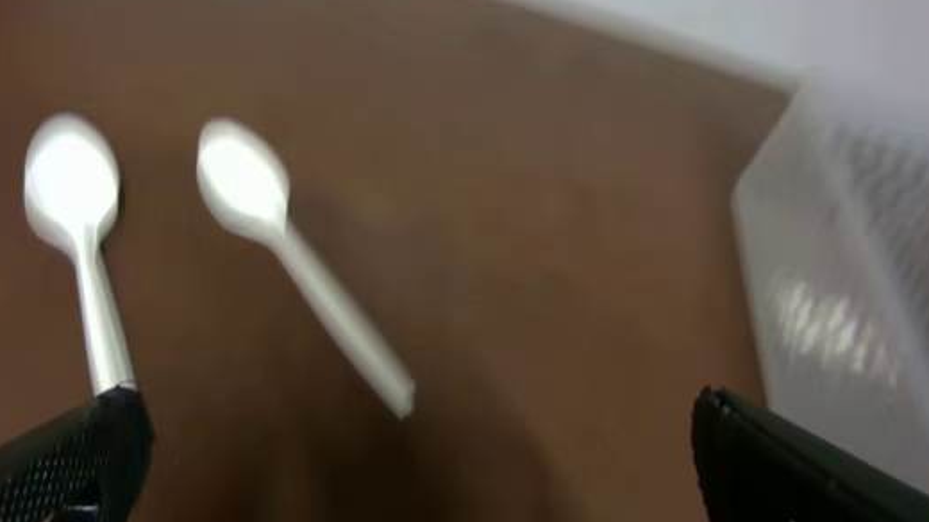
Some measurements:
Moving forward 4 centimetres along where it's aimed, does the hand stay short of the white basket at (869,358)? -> yep
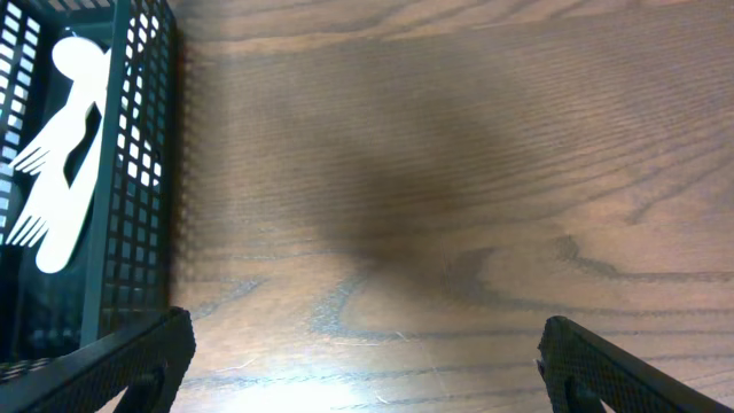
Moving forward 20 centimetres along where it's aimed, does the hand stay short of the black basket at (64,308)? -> nope
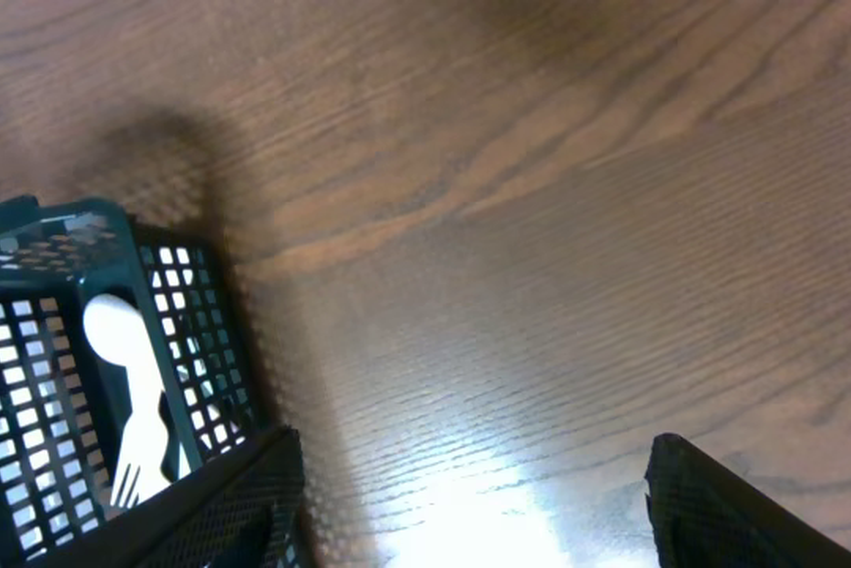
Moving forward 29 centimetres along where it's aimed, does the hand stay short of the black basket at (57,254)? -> nope
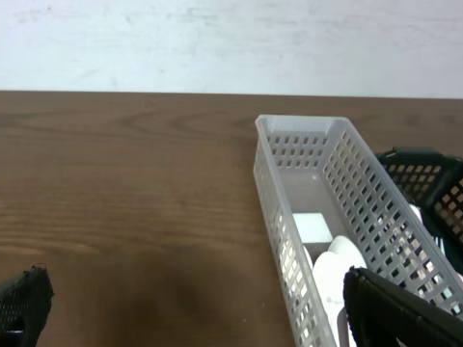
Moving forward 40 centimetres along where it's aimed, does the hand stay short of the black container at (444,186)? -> nope
